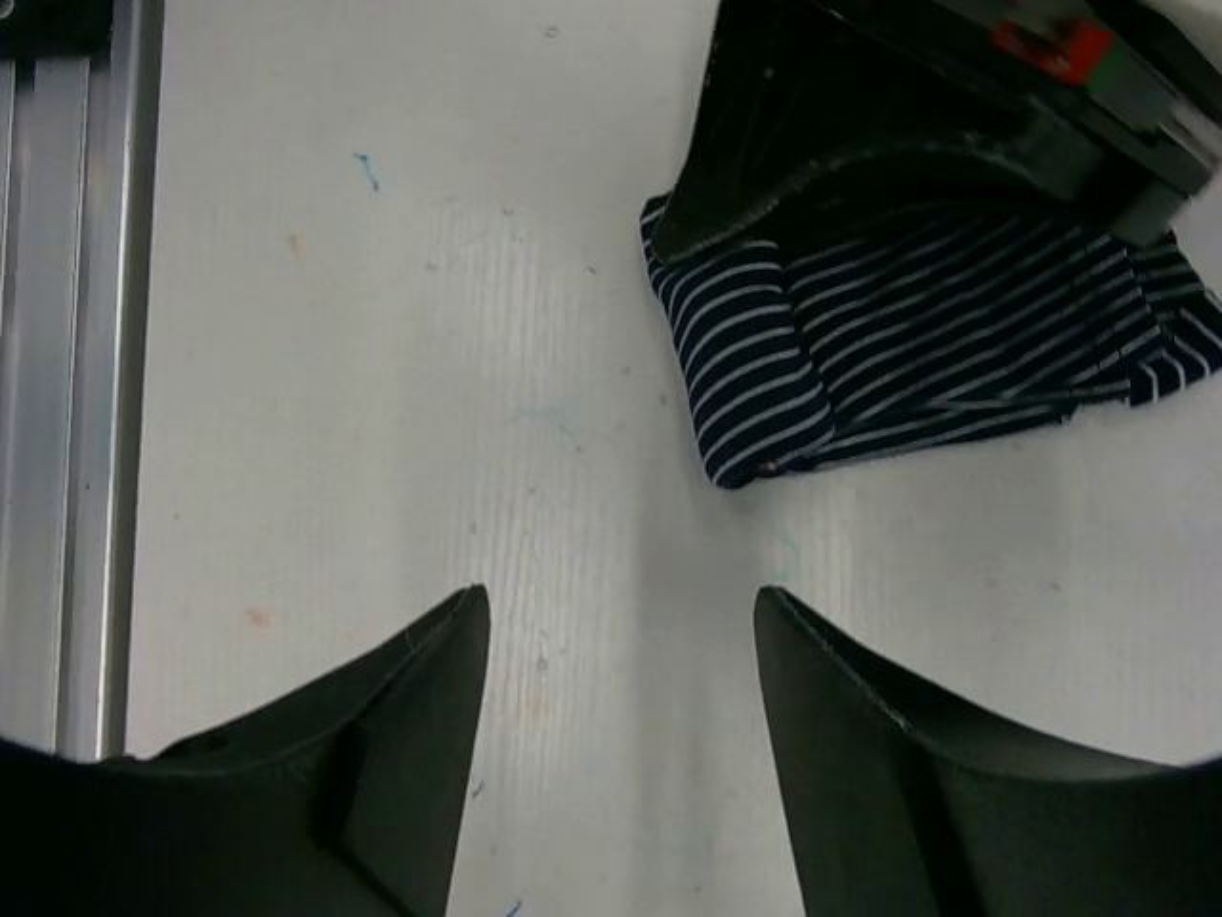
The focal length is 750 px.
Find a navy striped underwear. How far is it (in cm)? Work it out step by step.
Location: (961, 325)
Edge pixels: (674, 347), (1176, 248)
Size in pixels = √((1176 - 674)² + (347 - 248)²) = 512 px
Actual size ≈ 15.4 cm
Distance = focal length · actual size / size in pixels = 750 · 15.4 / 512 = 22.6 cm
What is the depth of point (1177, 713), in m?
0.223
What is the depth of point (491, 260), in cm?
25.6
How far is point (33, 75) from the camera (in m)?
0.276
